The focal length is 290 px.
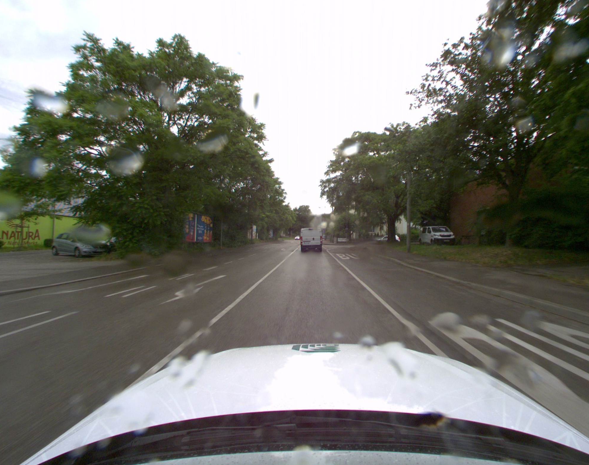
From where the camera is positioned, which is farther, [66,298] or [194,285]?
[194,285]

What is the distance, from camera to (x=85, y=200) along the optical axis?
1760cm

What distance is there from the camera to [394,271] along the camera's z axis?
38.9 feet

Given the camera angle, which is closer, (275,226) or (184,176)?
(184,176)

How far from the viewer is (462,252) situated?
15.9 meters

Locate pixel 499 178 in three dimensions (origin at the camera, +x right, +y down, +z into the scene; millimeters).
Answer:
(11971, -3140, 16159)

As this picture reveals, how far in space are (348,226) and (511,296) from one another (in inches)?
1695

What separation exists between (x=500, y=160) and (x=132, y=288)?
20.1 m

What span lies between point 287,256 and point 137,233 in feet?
31.8

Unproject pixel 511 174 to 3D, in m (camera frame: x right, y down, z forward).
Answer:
(11.74, -3.11, 14.91)

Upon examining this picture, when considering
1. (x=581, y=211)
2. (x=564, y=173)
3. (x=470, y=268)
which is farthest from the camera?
(x=564, y=173)

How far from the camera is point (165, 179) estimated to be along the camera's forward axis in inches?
682

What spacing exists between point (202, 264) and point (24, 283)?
7576 mm

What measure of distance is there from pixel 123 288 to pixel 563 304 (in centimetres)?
1078

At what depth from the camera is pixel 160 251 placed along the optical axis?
1922cm

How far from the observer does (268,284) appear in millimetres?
9337

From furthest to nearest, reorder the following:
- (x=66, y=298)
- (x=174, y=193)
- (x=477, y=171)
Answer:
(x=174, y=193) > (x=477, y=171) > (x=66, y=298)

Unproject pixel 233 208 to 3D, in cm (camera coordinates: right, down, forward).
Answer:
(-759, -299, 3656)

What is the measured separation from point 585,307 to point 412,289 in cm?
362

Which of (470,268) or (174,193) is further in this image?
(174,193)

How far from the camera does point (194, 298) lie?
728 centimetres

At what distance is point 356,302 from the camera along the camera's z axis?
6.53 metres

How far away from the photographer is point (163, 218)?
1789 centimetres
